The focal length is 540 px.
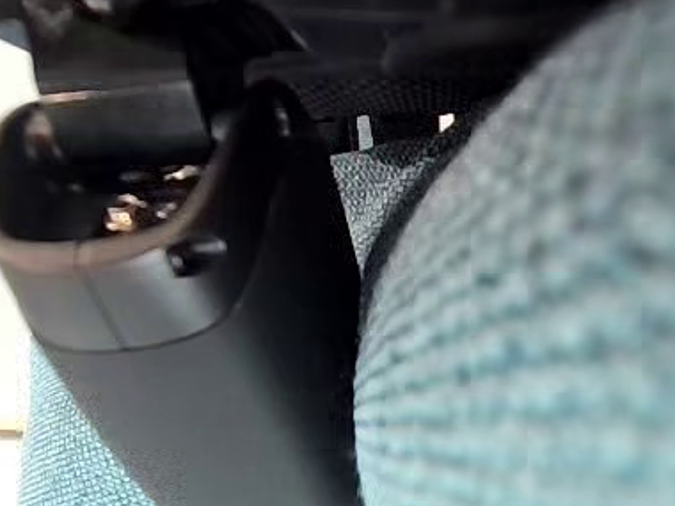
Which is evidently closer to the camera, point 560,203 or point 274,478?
point 560,203

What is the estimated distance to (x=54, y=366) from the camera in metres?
0.069

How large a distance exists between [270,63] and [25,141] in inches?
1.28

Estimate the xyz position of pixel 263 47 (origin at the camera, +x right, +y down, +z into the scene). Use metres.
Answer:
(-0.008, -0.025, 0.067)

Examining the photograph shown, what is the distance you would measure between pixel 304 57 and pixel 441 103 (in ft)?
0.060

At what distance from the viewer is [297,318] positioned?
65mm

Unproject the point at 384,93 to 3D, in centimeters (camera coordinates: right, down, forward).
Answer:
(0.7, -2.2, 7.4)

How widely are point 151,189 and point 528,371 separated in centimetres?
5.4

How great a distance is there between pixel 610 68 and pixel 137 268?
1.97 inches

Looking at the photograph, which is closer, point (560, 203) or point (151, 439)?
point (560, 203)

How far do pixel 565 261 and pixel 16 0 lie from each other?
72 millimetres

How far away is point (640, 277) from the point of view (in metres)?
0.059

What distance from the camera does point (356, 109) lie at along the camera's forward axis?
8.1 centimetres

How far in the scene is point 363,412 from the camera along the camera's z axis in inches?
2.58

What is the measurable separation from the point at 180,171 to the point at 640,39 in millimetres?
54

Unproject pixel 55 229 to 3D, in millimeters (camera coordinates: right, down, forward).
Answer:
(-32, -3, 69)

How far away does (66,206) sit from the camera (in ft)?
0.237

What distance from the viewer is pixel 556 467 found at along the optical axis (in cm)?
6.5

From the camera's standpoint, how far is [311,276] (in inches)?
2.63

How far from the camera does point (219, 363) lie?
63mm
